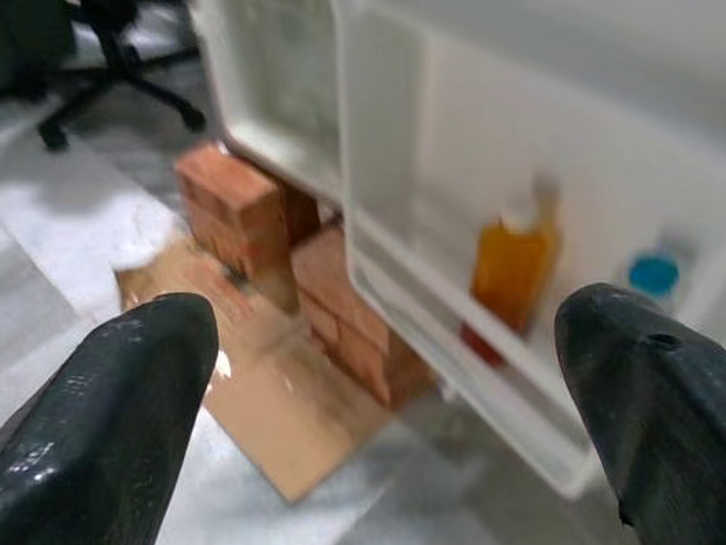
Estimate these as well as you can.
> Of pixel [157, 337] and the orange bottle located at [509, 262], which has the smaller depth?
pixel [157, 337]
> Of pixel [610, 407] and pixel [689, 247], which has the smaller depth?
pixel [610, 407]
> Of pixel [490, 245] and pixel [579, 328], which has the smaller depth?
pixel [579, 328]
> Of pixel [439, 28] and pixel [352, 214], which has the smaller depth?
pixel [439, 28]
> how far the orange bottle located at [509, 262] from pixel [157, 337]
Roughly is fine. Say it as you would aloud.
forty-two centimetres
